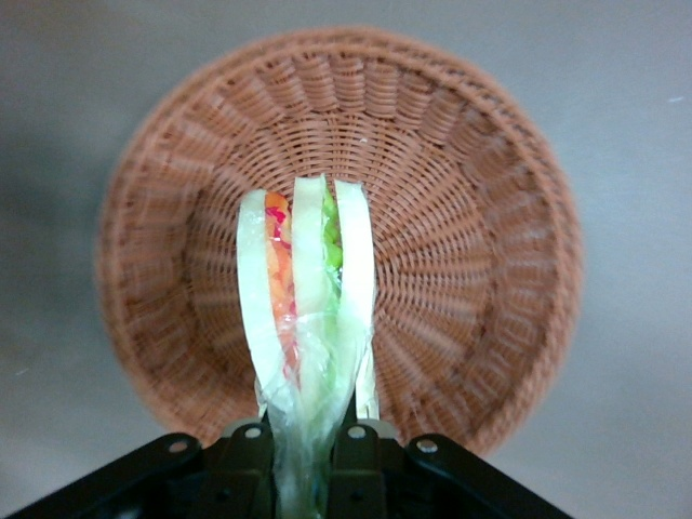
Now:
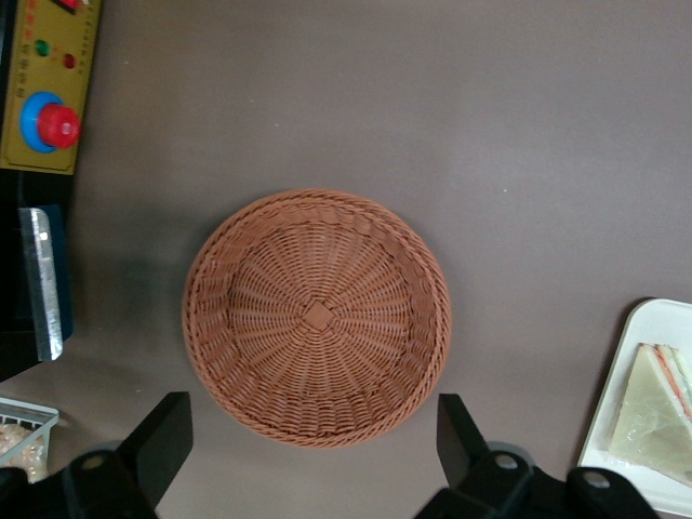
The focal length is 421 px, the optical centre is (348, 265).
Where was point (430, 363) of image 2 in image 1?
[531, 375]
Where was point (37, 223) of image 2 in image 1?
out of view
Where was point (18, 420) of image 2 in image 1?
out of view
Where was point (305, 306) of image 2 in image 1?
hidden
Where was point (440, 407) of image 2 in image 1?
on the gripper
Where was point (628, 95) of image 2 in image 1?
out of view
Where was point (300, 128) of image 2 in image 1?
out of view
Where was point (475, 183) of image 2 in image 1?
[628, 79]
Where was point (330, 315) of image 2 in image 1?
hidden
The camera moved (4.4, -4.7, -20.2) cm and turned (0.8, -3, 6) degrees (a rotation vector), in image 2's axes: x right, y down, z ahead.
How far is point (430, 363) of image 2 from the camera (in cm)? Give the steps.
Same point in image 1: (531, 375)
Lens distortion: small
Corrected for the turn = (531, 375) rotated by (-0.8, 3, -6) degrees = (570, 363)
Parallax in x = 570 − 430 = 140 px
Pixels from centre = 570 − 348 = 222 px
Depth = (focal length × move right − pixels from centre × move ahead) ÷ parallax = (421 × 4.4 − 222 × (-20.2)) ÷ 140 = (1852.4 − (-4484.4)) ÷ 140 = 6336.8 ÷ 140 = 45.3 cm
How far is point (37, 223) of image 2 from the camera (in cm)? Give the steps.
Same point in image 1: out of view, so can't triangulate
Depth ≈ 39.7 cm
